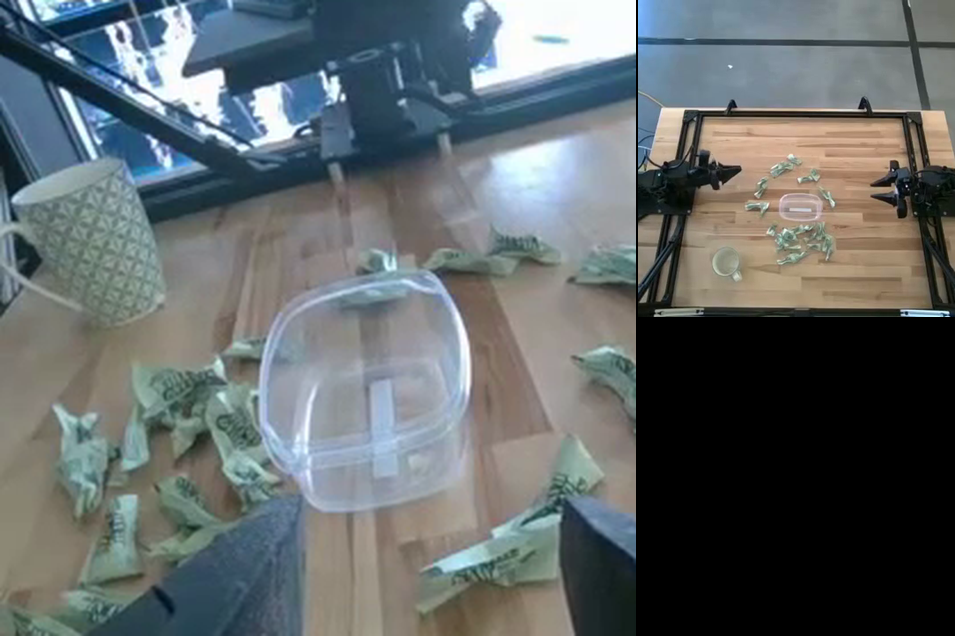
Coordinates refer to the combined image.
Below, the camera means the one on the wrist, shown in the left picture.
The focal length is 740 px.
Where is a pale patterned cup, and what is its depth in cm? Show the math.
Position in the image: (98, 240)
Edge pixels: (52, 177), (116, 325)
Span in the image = √((116 − 52)² + (325 − 177)²) = 161 px
True span ≈ 12.1 cm
Distance from the camera = focal length × true span / span in the image = 740 × 12.1 / 161 = 55.6 cm
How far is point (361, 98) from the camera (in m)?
0.655
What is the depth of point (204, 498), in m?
0.359
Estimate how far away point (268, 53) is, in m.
0.543
